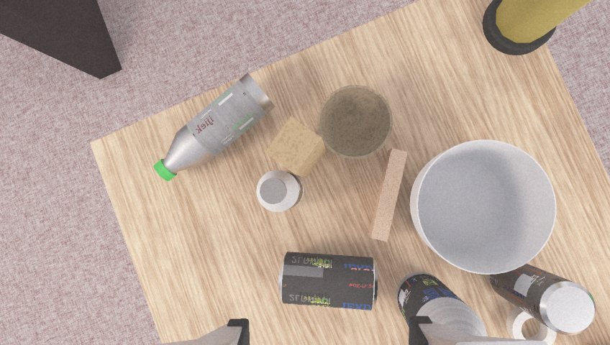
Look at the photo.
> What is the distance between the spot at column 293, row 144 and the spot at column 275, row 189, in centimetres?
6
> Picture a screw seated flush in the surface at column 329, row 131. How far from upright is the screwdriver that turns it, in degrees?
54
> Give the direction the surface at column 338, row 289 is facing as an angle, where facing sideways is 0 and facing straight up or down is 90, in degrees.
86
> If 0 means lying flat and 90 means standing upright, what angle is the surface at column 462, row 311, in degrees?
64
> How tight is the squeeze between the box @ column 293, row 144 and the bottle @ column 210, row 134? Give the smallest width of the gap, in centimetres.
5
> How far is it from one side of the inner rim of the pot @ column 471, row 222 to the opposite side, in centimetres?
15
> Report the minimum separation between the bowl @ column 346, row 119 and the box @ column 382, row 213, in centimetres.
1
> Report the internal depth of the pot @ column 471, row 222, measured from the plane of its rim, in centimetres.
9
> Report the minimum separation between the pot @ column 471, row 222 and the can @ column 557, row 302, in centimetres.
2
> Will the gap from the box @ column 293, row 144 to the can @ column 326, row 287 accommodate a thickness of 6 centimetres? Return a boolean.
True
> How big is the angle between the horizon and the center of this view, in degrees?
84
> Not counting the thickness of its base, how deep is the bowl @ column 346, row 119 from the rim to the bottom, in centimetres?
4
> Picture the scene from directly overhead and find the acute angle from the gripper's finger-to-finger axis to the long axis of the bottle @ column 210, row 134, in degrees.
38
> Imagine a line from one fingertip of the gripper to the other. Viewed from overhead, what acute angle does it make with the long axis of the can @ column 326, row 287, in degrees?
4
